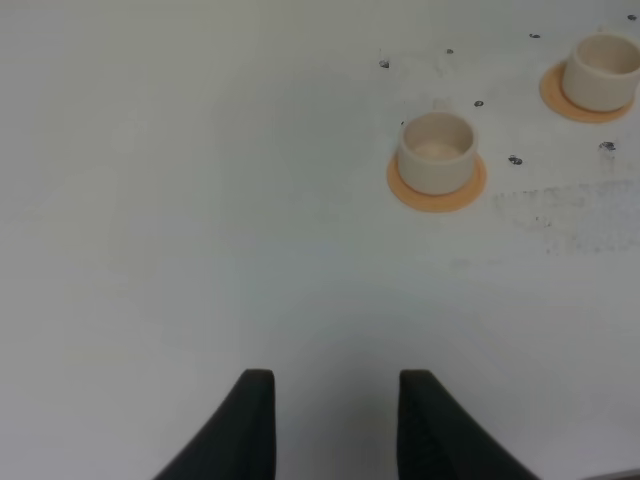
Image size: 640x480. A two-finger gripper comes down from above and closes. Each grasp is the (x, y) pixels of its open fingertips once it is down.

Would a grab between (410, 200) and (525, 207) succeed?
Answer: No

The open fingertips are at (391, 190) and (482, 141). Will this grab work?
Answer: Yes

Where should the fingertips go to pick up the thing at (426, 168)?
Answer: [[382, 160], [489, 167]]

